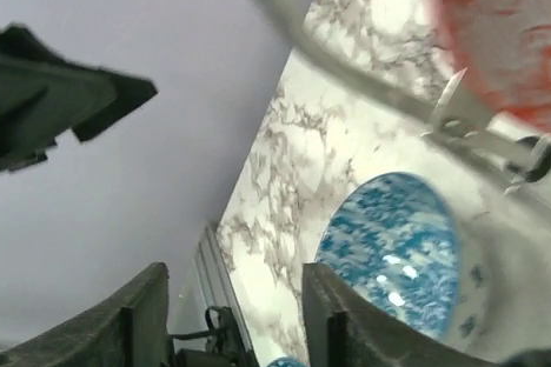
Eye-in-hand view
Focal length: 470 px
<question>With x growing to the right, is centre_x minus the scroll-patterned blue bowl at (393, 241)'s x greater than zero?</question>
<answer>no</answer>
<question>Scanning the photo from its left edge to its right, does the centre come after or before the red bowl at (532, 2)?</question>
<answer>before</answer>
